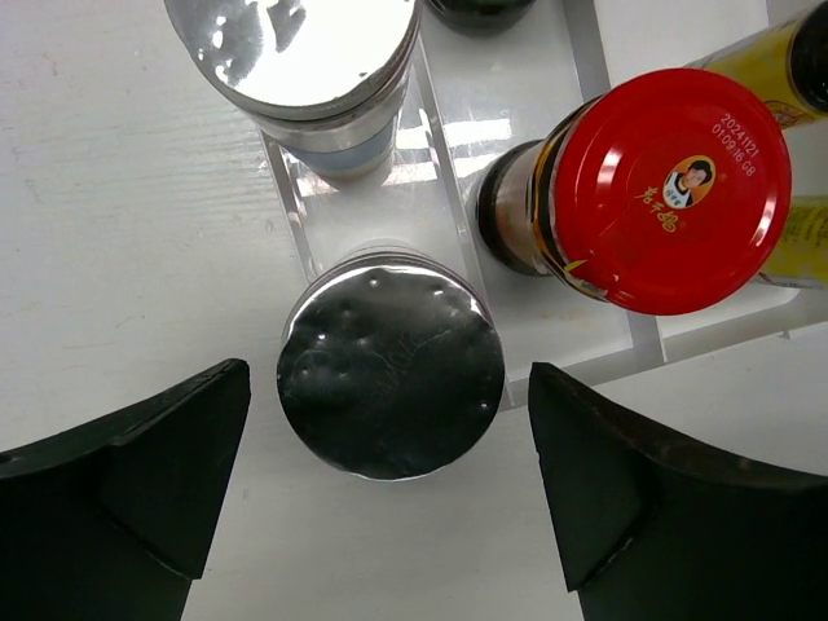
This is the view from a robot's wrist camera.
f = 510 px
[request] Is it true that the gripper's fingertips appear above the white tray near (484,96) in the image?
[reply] no
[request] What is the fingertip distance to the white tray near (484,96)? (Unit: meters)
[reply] 0.174 m
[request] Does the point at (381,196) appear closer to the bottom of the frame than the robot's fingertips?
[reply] no
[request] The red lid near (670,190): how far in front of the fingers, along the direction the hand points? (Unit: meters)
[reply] 0.029 m
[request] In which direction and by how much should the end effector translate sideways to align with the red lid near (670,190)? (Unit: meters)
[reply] 0.076 m to the right
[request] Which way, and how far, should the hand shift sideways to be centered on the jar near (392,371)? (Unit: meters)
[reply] 0.003 m to the right
